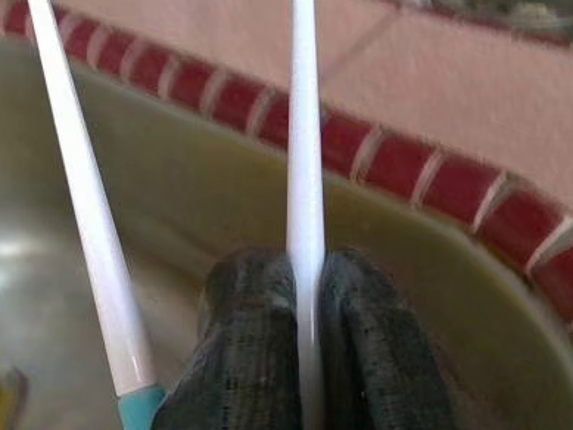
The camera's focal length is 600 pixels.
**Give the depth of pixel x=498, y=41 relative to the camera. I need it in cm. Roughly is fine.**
Roughly 20cm.

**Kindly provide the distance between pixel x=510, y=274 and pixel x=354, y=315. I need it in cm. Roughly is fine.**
Roughly 9cm.

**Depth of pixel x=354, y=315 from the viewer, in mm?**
Roughly 73mm.

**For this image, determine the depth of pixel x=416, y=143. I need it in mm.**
Roughly 172mm.

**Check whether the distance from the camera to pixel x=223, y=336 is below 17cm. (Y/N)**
Y.

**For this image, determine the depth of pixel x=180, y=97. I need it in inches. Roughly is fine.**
Roughly 8in.

